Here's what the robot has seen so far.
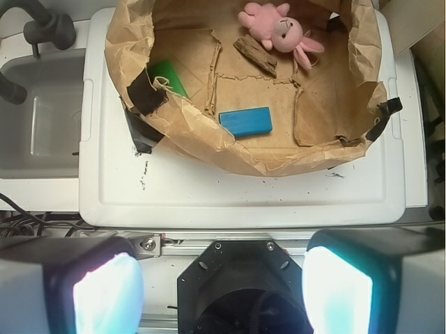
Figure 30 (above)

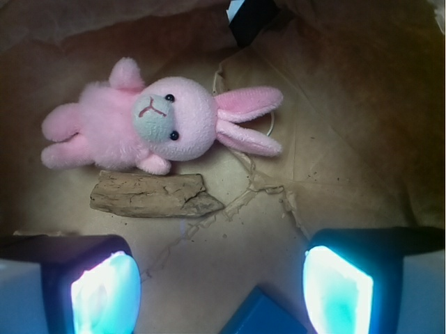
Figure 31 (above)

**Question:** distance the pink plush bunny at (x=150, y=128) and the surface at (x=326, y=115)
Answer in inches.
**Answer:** 3.9 inches

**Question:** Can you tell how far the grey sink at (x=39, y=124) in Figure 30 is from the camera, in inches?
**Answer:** 11.9 inches

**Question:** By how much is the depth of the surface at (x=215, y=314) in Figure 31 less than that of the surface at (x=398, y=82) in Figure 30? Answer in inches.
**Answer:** 7.0 inches

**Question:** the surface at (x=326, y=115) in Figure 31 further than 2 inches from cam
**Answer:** yes

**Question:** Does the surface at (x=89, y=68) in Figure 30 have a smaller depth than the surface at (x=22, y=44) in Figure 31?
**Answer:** no

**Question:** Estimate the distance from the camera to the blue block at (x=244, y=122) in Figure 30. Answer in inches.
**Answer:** 10.9 inches

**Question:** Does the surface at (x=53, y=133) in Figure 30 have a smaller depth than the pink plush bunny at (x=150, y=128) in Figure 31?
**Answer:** no

